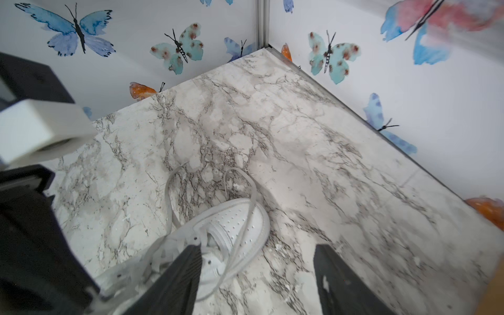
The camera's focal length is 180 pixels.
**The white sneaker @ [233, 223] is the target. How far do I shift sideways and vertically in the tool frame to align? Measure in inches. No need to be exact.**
Left 1 in / down 4 in.

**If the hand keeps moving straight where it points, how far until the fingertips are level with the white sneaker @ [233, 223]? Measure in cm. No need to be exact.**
11 cm.

